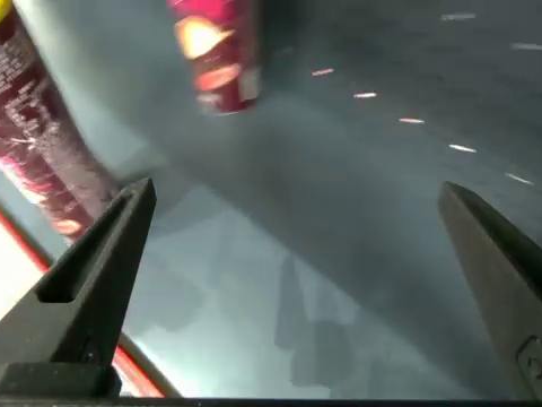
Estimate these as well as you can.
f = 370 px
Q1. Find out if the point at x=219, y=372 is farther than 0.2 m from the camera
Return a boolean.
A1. true

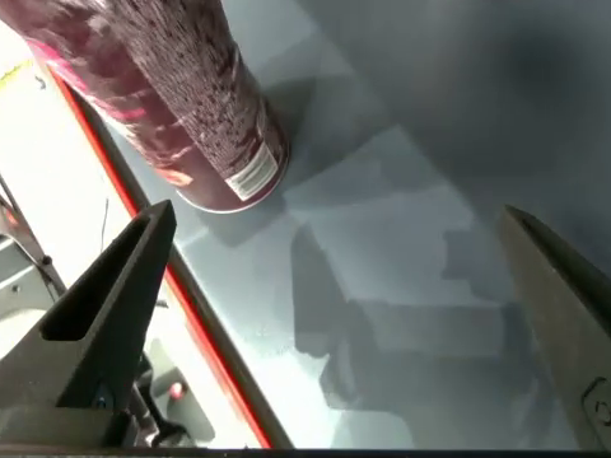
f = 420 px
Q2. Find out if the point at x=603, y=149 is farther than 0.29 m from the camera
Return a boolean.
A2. false

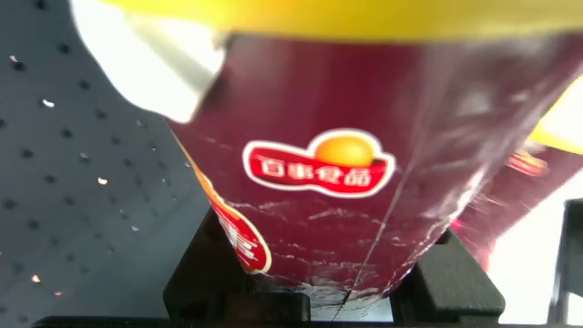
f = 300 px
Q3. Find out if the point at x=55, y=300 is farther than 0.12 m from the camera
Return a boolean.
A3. true

